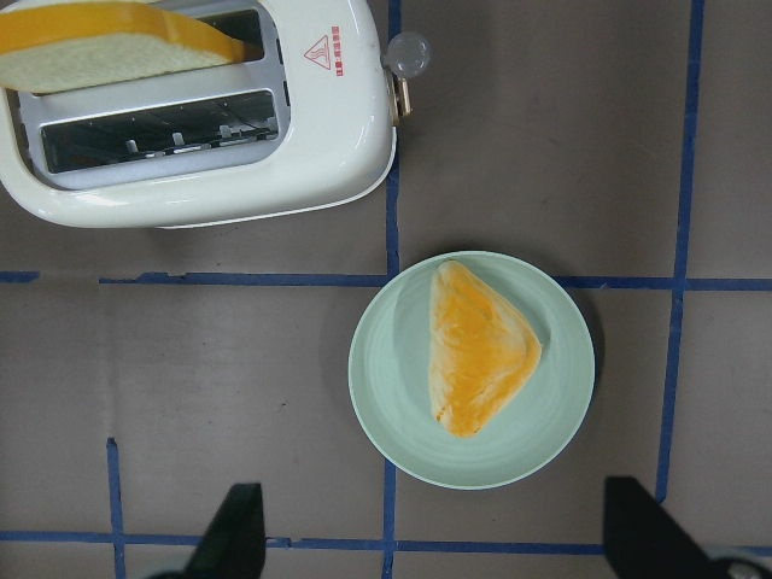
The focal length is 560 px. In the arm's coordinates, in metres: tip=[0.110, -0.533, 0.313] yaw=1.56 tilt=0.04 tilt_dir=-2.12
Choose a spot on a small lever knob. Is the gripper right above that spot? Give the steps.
Small lever knob: at (405, 50)
Spot straight below the gripper: (416, 332)
Error right in the image ~ -0.006 m
Error up in the image ~ 0.177 m
Image right, in the arm's axes = (cos(yaw), sin(yaw)) = (cos(1.56), sin(1.56)) = (0.011, 1.000)
Image up, in the arm's axes = (-sin(yaw), cos(yaw)) = (-1.000, 0.011)
Move = error right * image right + error up * image up = -0.006 * (0.011, 1.000) + 0.177 * (-1.000, 0.011) = (-0.177, -0.004) m
Goal = tip + move = (0.110, -0.533) + (-0.177, -0.004) = (-0.067, -0.537) m
Length of the move = sqrt((-0.177)**2 + (-0.004)**2) = 0.177 m
Lined up (within 0.02 m)? 0.177 >= 0.02, so no
